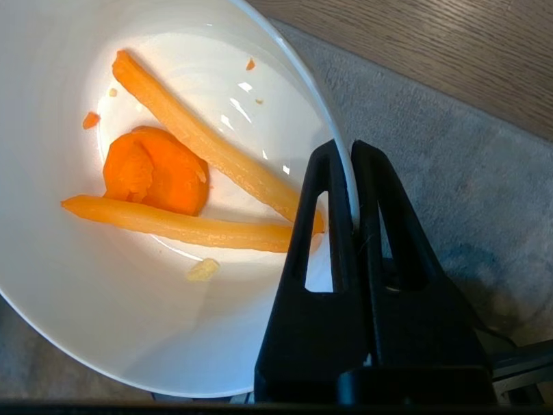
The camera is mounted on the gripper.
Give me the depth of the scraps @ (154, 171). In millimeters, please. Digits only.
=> 146
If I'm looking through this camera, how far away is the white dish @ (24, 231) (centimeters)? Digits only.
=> 13.8
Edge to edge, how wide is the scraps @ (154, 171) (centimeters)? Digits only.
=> 3.5
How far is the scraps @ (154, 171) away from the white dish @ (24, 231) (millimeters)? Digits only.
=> 43
